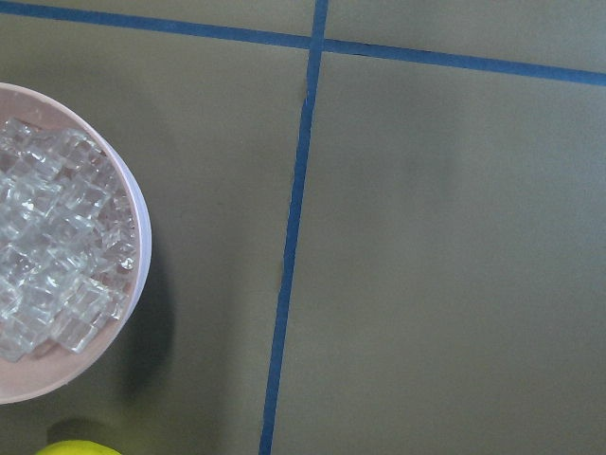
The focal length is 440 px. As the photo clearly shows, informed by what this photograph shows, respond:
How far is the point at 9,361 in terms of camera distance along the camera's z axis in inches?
12.43

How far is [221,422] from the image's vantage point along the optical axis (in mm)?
372

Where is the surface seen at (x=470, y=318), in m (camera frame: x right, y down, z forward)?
(0.139, 0.077, 0.367)

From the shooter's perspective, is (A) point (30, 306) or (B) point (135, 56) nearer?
(A) point (30, 306)

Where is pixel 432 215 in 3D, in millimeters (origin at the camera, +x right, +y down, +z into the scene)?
(106, -9, 363)

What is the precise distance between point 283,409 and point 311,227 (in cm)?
15.6

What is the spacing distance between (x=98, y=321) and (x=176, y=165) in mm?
135

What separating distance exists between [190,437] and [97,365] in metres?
0.10

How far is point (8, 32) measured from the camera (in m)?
0.36

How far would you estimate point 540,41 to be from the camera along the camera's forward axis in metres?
0.36

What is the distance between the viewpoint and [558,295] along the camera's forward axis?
0.36 metres

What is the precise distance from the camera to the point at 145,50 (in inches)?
14.15

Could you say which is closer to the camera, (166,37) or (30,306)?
(30,306)

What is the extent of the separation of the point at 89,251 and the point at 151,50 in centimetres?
17.1

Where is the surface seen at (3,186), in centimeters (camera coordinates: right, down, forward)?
(-21.3, -2.8, 30.9)

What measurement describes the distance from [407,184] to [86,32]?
29.2 centimetres

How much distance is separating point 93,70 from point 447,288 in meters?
0.34

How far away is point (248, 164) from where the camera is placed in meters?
0.36

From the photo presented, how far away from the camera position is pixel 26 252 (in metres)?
0.31

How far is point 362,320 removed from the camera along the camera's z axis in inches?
14.47
